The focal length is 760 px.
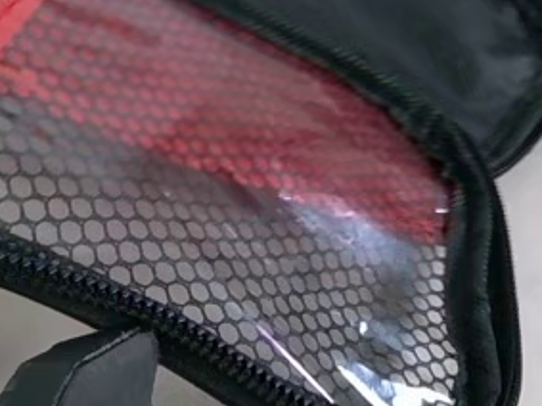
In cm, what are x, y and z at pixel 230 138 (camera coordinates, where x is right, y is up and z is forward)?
(-0.8, 1.3, 15.4)

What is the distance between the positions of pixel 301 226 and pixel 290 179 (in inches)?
0.75

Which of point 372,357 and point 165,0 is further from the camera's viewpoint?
point 165,0

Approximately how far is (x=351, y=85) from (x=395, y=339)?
0.240ft

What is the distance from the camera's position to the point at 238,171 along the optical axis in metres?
0.149

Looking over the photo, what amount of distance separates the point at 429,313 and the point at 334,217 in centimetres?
2.4

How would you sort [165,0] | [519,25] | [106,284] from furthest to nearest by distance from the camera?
[519,25], [165,0], [106,284]

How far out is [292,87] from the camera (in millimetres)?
170

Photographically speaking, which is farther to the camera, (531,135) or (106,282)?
(531,135)

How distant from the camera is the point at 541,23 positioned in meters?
0.240

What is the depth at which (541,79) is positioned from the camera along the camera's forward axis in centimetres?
22.7

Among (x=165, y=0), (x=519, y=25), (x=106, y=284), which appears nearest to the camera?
(x=106, y=284)

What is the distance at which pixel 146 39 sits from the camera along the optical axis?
0.546ft

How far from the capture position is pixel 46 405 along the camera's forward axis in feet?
0.240

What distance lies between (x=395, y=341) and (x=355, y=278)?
14mm

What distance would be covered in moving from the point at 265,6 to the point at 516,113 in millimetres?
78

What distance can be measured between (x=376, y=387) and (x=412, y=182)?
0.056m

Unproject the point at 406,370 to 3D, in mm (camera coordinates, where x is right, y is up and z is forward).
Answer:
(22, -28, 121)

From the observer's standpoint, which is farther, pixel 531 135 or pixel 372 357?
pixel 531 135

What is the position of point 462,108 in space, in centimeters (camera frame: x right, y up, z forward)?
(5.3, 2.6, 20.6)

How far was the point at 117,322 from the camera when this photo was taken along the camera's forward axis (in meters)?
0.098

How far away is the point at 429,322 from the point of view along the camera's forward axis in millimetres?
129

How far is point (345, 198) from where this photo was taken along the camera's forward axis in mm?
152
